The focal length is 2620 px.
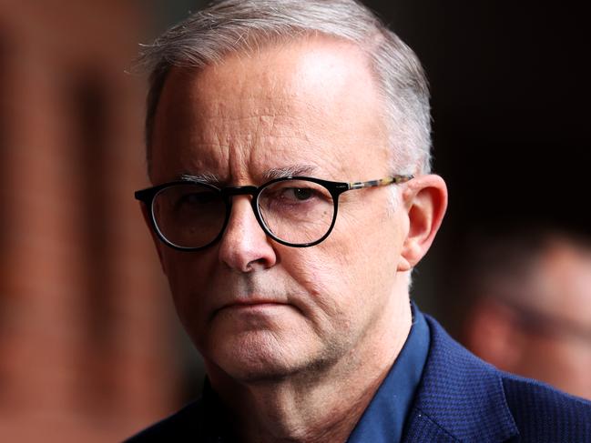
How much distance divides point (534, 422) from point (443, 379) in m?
0.34

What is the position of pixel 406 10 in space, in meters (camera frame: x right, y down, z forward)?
(0.93, -1.76, 21.89)

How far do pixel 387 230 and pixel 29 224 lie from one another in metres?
11.4

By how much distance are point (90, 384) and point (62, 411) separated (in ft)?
3.08

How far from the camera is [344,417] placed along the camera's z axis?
6480mm

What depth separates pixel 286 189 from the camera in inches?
245

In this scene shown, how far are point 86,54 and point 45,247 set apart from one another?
205 centimetres

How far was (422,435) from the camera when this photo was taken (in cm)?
623

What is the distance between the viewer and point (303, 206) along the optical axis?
6.26 m

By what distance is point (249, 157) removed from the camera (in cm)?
626

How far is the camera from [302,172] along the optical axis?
623cm

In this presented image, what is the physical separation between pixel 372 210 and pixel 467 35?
15.4 meters

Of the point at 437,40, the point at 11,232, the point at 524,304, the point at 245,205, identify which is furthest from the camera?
the point at 437,40

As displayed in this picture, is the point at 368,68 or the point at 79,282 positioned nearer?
the point at 368,68

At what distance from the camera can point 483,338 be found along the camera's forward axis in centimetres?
1014

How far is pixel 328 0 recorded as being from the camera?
22.4ft

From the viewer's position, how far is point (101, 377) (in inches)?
774

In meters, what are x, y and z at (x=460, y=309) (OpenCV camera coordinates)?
(0.73, 0.39, 11.65)

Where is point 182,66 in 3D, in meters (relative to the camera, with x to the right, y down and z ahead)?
(-0.29, -0.39, 6.68)

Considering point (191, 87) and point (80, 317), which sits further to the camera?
point (80, 317)

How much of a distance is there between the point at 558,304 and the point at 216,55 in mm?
3786

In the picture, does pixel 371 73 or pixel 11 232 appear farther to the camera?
pixel 11 232

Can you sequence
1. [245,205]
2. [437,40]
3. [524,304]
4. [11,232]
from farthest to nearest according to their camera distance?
[437,40] → [11,232] → [524,304] → [245,205]
